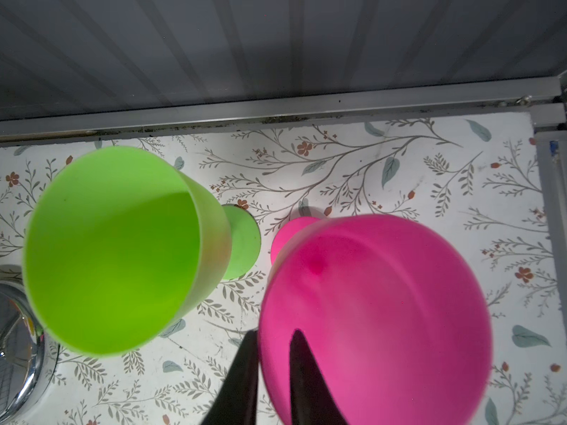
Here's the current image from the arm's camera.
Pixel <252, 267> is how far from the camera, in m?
0.259
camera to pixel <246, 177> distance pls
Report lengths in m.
0.269
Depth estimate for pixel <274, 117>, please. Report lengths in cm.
29.2
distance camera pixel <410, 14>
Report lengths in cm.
19.3
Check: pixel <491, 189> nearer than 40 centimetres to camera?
yes
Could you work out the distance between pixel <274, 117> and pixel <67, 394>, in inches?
14.9
